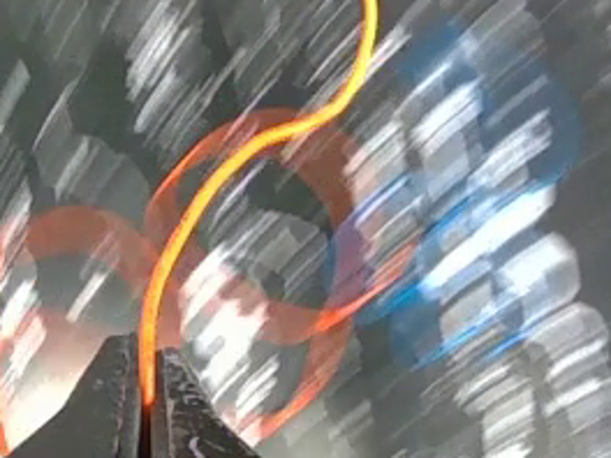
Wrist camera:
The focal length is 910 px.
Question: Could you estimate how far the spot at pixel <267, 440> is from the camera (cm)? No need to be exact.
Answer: Roughly 10 cm.

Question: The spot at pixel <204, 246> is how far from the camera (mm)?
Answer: Roughly 427 mm.

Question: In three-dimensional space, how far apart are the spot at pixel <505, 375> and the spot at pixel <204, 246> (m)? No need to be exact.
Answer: Roughly 0.18 m.

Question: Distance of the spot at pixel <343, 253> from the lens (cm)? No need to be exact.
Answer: Roughly 46 cm.

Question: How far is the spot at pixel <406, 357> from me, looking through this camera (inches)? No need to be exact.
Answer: Roughly 18 in.

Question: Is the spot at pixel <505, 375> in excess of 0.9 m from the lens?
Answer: No.

